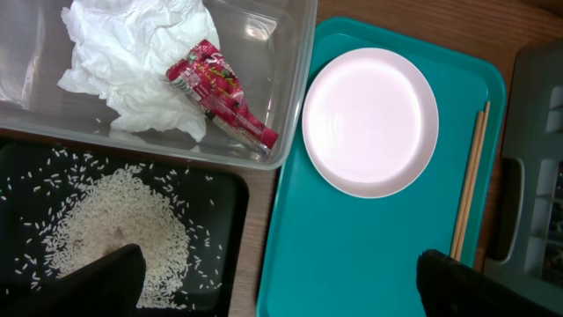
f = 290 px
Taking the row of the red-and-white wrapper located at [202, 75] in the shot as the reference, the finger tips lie below it.
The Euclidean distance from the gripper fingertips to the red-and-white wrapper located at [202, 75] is 9.6 inches.
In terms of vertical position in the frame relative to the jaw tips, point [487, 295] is further down.
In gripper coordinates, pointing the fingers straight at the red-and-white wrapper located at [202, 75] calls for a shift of 3.2 inches to the left and 0.8 inches up.
